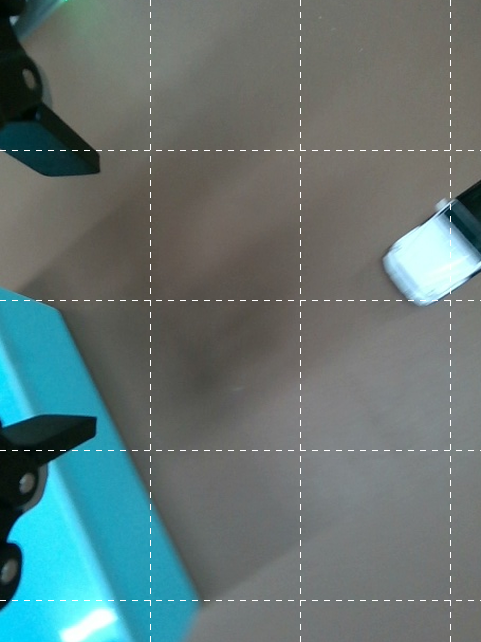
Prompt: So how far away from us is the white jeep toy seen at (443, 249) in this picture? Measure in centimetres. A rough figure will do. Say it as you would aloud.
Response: Twenty-eight centimetres.

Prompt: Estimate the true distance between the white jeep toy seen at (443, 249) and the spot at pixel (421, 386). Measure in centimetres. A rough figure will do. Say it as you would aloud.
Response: Ten centimetres.

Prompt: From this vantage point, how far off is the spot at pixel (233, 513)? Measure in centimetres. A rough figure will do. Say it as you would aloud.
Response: Thirty-three centimetres.

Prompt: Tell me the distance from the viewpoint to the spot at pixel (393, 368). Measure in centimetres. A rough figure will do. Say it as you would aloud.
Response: Thirty-one centimetres.

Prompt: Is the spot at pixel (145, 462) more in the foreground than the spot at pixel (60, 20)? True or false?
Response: True.

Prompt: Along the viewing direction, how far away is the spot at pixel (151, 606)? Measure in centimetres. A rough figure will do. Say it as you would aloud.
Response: Twenty-seven centimetres.

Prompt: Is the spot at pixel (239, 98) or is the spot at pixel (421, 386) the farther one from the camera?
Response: The spot at pixel (239, 98).

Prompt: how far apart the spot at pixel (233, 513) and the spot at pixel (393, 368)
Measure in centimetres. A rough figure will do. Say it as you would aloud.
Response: Seventeen centimetres.

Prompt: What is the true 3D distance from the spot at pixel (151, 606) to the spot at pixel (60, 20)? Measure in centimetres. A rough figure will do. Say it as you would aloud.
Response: Fifty-six centimetres.

